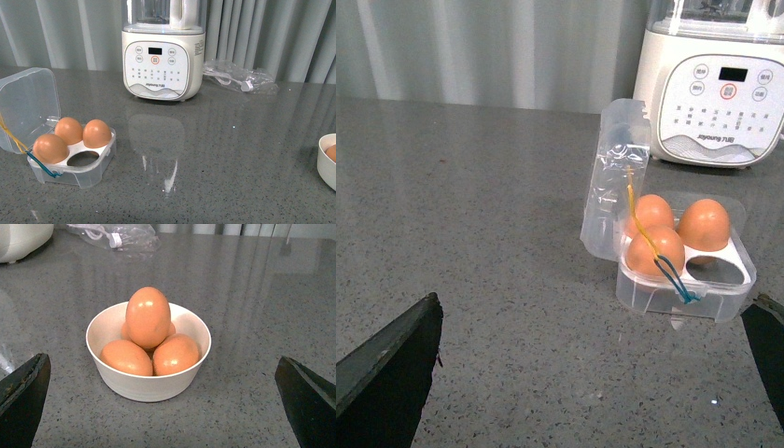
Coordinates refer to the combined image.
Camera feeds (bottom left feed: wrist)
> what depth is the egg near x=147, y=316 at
approx. 24.9 centimeters
